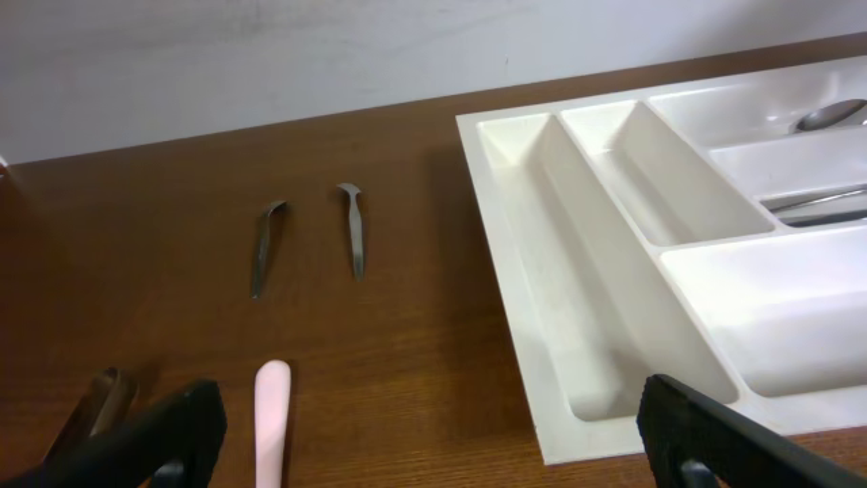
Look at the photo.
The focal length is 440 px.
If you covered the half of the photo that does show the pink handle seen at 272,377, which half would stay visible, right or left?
right
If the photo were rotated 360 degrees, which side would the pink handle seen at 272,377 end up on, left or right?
left
